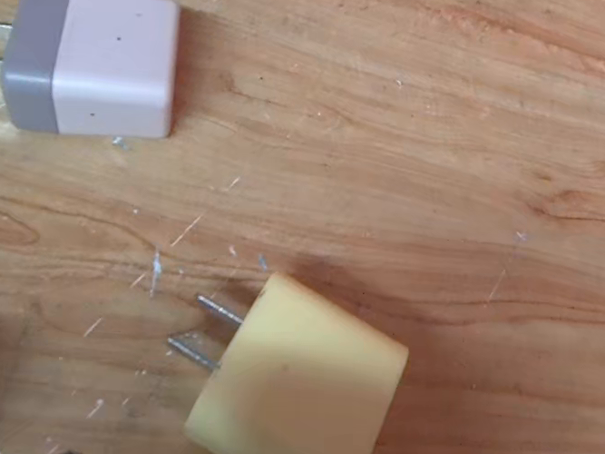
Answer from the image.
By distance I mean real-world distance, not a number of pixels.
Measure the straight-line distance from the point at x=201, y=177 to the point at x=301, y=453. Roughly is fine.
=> 4 inches
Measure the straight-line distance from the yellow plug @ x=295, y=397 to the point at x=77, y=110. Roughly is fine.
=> 4 inches
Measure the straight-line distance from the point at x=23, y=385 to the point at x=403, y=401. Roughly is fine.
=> 4 inches
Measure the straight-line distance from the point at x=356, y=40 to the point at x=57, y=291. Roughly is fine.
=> 5 inches
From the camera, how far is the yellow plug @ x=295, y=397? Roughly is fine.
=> 6 inches
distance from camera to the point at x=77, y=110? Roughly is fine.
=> 7 inches
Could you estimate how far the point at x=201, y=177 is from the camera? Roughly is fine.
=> 8 inches
